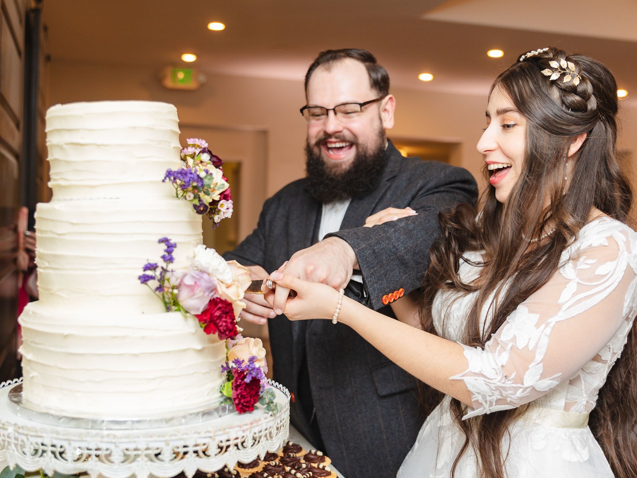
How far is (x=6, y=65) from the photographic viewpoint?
8.50 ft

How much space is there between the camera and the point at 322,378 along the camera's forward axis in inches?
86.3

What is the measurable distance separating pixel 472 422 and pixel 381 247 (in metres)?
0.49

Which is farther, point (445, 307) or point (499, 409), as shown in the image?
point (445, 307)

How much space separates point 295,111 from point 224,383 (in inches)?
301

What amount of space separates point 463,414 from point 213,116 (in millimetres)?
7154

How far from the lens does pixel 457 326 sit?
5.86ft

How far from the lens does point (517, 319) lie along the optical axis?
1469 mm

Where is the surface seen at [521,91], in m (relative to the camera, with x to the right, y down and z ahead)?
(0.49, -0.35, 1.66)

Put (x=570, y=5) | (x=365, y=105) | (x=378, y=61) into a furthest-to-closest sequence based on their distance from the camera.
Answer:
(x=378, y=61)
(x=570, y=5)
(x=365, y=105)

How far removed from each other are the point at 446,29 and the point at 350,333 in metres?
4.67

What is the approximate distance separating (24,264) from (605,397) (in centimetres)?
227

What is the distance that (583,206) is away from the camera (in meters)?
1.66

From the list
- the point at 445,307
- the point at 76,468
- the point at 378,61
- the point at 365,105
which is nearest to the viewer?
the point at 76,468

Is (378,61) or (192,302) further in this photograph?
(378,61)

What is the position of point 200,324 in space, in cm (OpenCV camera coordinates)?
(-20, 14, 119)

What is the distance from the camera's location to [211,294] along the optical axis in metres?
1.18

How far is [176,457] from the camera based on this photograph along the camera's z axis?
44.3 inches

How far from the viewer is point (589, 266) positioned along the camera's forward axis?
1481 millimetres

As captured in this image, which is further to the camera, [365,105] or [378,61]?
[378,61]

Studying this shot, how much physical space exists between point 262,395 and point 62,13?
565 centimetres

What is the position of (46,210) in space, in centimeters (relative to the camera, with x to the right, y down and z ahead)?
(-46, -5, 121)

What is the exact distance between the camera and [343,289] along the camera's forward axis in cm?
166
